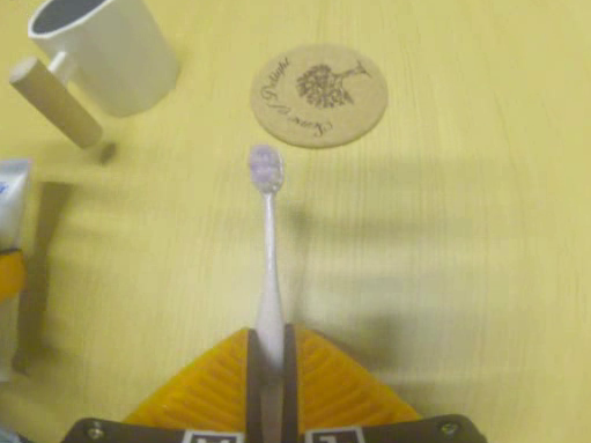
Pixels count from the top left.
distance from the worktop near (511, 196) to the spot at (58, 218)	11.8 inches.
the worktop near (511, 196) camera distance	7.8 inches.
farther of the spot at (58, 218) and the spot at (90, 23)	The spot at (58, 218).
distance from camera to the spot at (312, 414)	3.6 inches.
